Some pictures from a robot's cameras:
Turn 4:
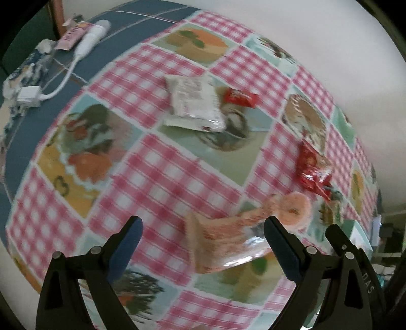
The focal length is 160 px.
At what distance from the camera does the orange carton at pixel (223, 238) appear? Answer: Roughly 114 millimetres.
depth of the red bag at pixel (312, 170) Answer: The camera is 158 millimetres from the red bag at pixel (312, 170).
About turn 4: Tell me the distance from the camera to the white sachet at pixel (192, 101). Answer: Maybe 154 millimetres.
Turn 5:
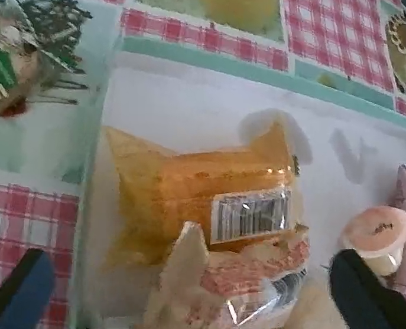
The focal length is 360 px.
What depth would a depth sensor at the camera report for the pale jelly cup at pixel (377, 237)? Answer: The camera is 216 millimetres from the pale jelly cup at pixel (377, 237).
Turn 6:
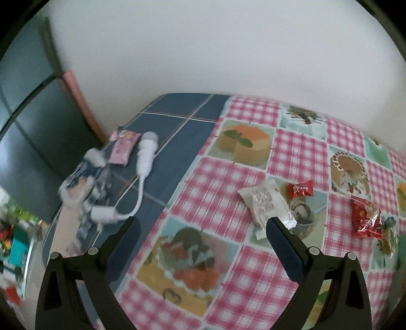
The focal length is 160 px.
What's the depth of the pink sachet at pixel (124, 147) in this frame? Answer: I'd estimate 324 millimetres.
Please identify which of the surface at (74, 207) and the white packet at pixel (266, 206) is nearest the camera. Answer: The white packet at pixel (266, 206) is closer to the camera.
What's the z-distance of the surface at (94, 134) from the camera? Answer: Approximately 1084 millimetres.
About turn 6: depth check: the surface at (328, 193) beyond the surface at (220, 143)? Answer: no
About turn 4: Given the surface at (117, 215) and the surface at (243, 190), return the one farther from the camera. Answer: The surface at (243, 190) is deeper.
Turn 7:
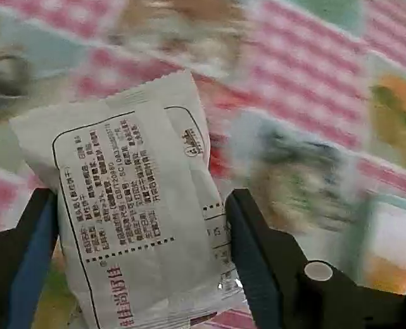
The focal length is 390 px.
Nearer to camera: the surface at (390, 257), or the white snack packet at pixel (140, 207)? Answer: The white snack packet at pixel (140, 207) is closest.
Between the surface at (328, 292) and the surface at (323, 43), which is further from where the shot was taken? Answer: The surface at (323, 43) is further away.
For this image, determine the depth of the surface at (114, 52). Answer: The depth is 286 millimetres.
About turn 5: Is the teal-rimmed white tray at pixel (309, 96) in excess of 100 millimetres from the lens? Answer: yes
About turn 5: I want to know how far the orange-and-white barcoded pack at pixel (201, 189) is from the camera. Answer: Around 158 millimetres.
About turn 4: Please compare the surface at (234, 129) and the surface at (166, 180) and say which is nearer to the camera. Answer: The surface at (166, 180), by the look of it.
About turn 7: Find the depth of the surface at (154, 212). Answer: About 122 millimetres from the camera.
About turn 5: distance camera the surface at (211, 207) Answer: Around 158 millimetres.
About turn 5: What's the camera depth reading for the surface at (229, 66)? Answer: About 206 millimetres.
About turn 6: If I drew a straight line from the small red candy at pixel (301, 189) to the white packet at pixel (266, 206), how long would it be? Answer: Close to 66 millimetres.
